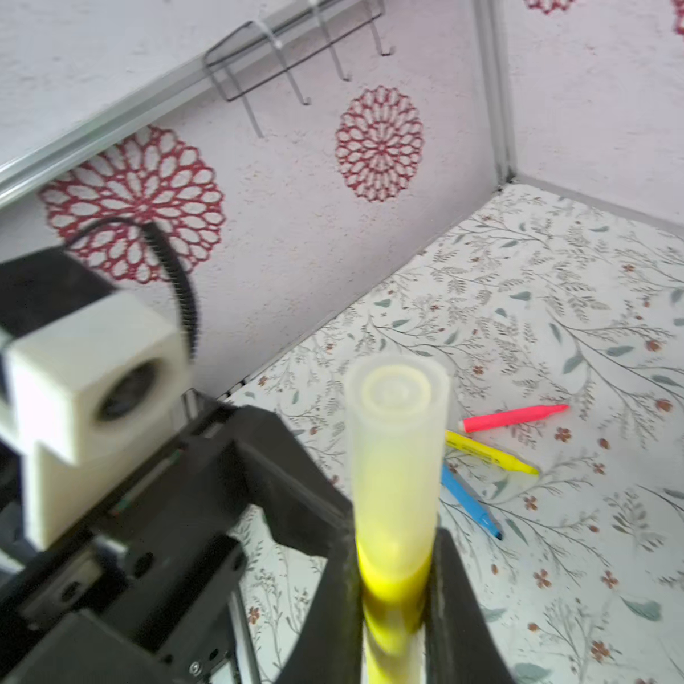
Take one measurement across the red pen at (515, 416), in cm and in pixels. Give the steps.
Real size ~ 12.3 cm
Edge pixels: (460, 427), (569, 407)
Apparent size = sqrt((569 - 460)**2 + (427 - 407)**2) = 111 px
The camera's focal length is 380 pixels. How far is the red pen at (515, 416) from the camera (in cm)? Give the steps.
Depth = focal length * real size / apparent size = 380 * 12.3 / 111 = 42.1 cm
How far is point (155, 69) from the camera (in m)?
0.460
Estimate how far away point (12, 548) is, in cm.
14.3
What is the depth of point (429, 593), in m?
0.070
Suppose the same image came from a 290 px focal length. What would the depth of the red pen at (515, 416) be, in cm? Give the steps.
Depth = focal length * real size / apparent size = 290 * 12.3 / 111 = 32.1 cm
